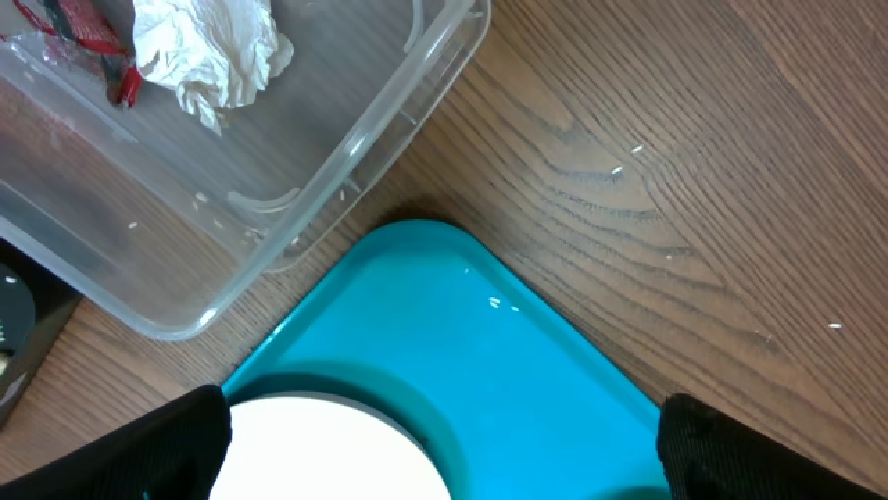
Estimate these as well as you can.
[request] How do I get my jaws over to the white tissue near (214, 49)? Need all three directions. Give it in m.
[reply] left: 0.099; up: 0.066; forward: 0.139
